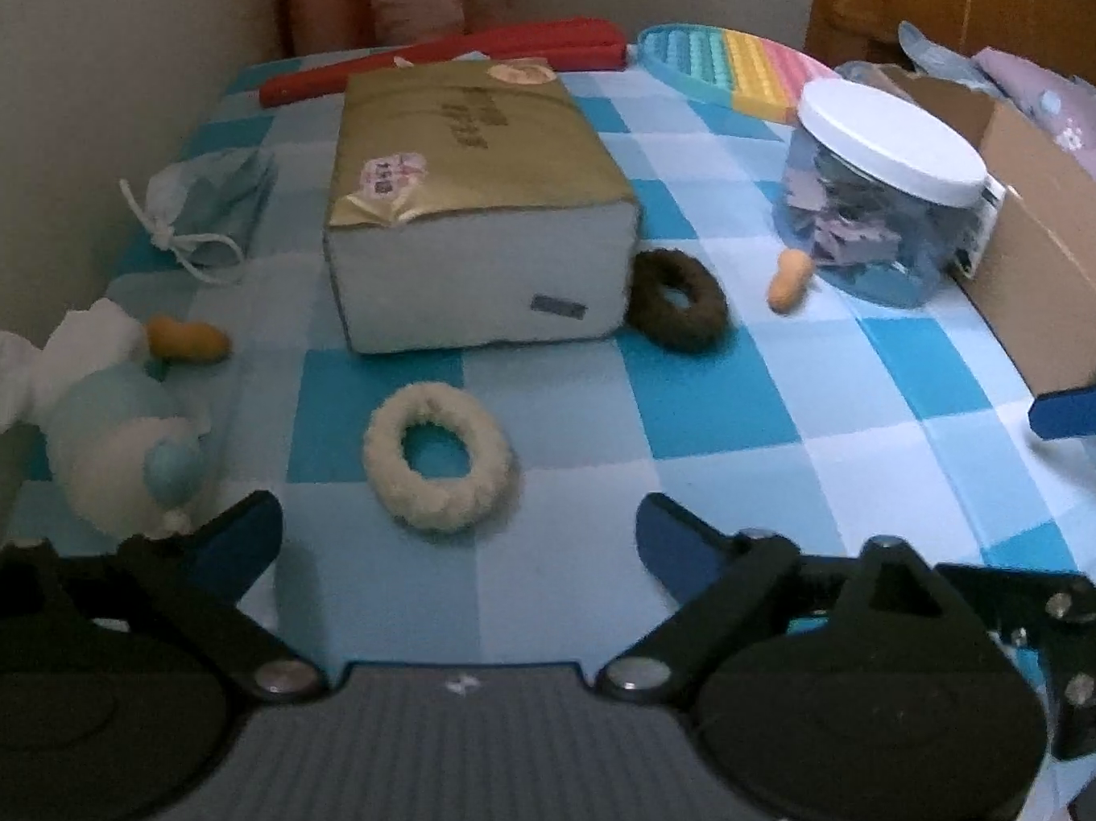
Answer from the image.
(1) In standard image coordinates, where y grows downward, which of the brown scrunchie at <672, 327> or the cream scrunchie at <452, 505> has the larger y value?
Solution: the cream scrunchie
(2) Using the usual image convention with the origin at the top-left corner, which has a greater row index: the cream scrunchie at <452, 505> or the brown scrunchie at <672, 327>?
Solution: the cream scrunchie
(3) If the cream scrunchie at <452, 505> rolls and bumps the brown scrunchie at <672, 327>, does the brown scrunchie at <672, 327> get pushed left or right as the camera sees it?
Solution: right
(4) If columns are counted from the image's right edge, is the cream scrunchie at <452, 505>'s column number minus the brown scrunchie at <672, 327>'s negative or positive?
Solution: positive
